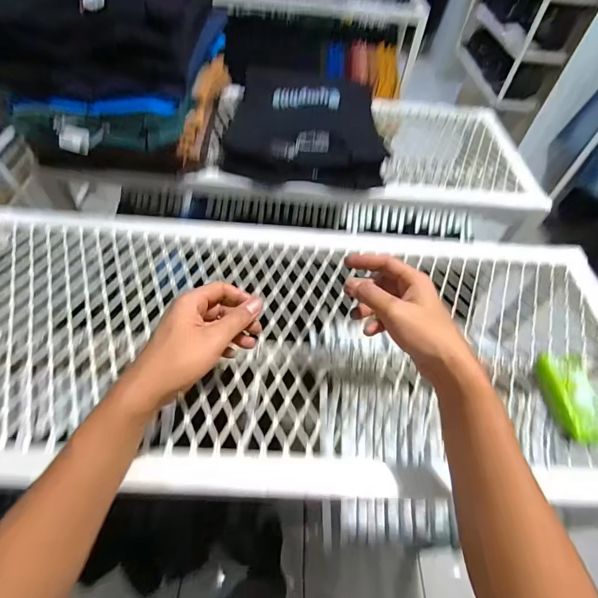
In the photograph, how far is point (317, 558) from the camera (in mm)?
1202

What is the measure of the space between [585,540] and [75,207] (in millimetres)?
1903

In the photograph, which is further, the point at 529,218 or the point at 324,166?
the point at 529,218

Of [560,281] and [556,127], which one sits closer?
[560,281]

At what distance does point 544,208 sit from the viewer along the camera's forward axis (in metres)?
0.707

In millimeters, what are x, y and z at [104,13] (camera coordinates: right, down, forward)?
(-289, -425, 538)

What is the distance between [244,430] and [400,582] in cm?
116.7

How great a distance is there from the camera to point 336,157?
0.660 m

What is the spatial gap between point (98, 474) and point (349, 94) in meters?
0.850

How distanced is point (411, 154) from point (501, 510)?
27.87 inches

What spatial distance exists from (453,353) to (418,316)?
43mm

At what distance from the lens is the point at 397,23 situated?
5.062ft

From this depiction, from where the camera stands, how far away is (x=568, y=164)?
1.757m

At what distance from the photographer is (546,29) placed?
184.7cm

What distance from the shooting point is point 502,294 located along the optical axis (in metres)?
0.562

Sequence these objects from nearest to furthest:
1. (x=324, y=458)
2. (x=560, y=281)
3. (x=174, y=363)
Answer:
(x=174, y=363), (x=324, y=458), (x=560, y=281)

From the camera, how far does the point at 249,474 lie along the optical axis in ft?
1.247

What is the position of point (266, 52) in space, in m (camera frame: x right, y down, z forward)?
(-0.135, -1.020, 1.498)

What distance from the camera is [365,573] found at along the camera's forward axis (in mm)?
1186

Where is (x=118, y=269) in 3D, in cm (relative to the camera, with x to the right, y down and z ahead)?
(-26.9, -4.4, 53.9)

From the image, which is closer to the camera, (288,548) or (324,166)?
(324,166)

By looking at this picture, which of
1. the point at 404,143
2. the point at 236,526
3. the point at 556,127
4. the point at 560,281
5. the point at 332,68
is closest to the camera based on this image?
the point at 560,281

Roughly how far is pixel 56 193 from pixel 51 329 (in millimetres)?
370
